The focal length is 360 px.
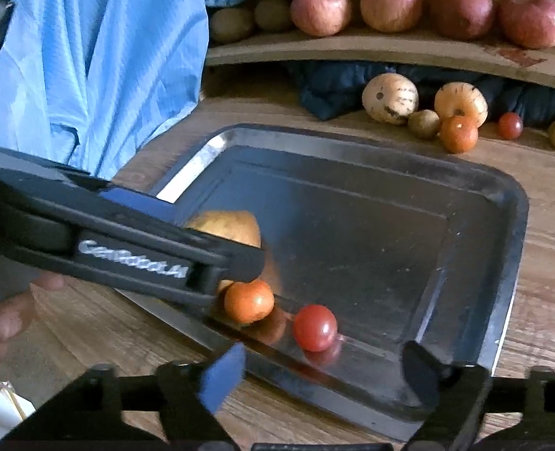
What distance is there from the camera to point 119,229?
0.322 feet

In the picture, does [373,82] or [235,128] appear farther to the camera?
[235,128]

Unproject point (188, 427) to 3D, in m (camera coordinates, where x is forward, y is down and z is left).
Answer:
(0.061, 0.039, 0.019)

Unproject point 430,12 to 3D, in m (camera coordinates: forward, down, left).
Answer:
(0.293, -0.223, -0.146)

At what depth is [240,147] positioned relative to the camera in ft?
1.18

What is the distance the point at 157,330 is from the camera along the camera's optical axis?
0.24 metres

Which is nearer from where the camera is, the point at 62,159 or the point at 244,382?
the point at 244,382

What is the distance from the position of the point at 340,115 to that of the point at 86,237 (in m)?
0.31

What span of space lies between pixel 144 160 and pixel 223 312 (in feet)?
0.85

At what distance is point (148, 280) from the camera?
0.366 feet

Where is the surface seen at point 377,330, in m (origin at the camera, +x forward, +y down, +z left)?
(0.192, 0.060, -0.057)

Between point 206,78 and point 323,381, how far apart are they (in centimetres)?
43.3

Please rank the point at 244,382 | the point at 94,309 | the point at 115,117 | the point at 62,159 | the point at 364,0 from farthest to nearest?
1. the point at 115,117
2. the point at 62,159
3. the point at 364,0
4. the point at 94,309
5. the point at 244,382

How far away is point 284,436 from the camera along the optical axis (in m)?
0.17

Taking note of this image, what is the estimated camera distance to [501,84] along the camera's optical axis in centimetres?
26.8

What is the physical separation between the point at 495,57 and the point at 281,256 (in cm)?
25.6

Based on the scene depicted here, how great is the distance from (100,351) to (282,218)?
0.18m

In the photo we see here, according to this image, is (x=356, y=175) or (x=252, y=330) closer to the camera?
(x=252, y=330)

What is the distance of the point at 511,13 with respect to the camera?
0.761 feet

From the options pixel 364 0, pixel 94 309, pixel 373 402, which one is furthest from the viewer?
pixel 364 0

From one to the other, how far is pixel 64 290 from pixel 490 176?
38.4 cm

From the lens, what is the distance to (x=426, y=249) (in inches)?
8.59

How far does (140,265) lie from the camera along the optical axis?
4.28 inches
